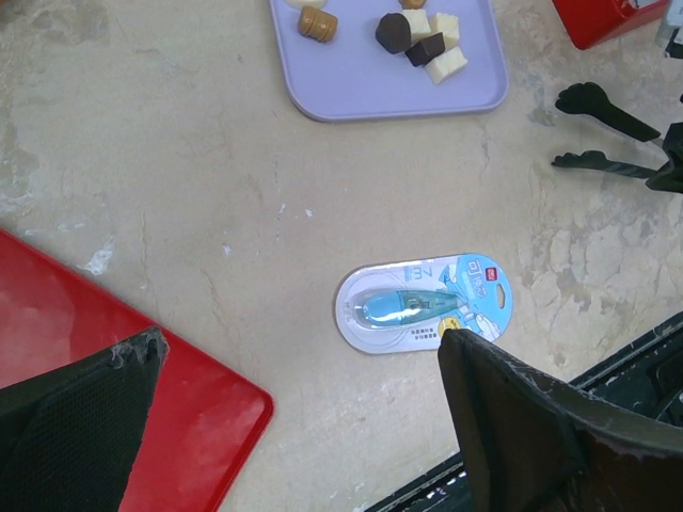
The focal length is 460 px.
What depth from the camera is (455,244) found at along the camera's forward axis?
1.338ft

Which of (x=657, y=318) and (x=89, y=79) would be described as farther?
(x=657, y=318)

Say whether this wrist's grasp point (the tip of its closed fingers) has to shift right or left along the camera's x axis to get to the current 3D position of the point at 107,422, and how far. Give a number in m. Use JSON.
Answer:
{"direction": "left", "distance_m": 0.047}

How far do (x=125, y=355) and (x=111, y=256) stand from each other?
22.3 cm

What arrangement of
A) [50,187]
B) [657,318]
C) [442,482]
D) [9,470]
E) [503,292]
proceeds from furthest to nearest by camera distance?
[657,318] > [503,292] > [442,482] > [50,187] > [9,470]

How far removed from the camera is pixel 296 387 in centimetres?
34.4

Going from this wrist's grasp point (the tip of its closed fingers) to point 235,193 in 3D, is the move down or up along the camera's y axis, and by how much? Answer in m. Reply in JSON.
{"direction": "up", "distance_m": 0.074}

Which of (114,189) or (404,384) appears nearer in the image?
(114,189)

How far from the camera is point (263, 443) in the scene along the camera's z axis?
1.084 ft

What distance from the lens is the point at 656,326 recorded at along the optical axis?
475 millimetres

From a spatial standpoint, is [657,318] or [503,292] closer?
[503,292]

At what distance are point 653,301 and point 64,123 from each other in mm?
563

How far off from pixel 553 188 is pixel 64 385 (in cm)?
45.9

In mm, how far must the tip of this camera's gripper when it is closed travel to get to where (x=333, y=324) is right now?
215

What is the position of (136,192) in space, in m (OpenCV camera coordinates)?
(-0.148, -0.045, 0.327)

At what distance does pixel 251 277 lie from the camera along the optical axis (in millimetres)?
345

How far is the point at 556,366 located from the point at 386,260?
0.639ft

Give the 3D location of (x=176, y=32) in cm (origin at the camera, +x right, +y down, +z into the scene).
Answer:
(-12.8, -17.3, 35.3)

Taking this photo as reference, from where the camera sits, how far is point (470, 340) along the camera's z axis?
13.1 cm

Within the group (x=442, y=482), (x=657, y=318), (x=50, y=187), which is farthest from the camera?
(x=657, y=318)

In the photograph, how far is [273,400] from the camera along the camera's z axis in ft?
1.106

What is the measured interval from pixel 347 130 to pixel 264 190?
91 mm

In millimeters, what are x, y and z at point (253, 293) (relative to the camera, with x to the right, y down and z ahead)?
(-66, 29, 344)

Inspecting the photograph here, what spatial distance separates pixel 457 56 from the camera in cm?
41.8

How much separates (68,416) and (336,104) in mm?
339

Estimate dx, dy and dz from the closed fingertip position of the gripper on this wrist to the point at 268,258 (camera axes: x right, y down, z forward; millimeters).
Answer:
(-46, -24, 204)

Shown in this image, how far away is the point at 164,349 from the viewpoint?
150 mm
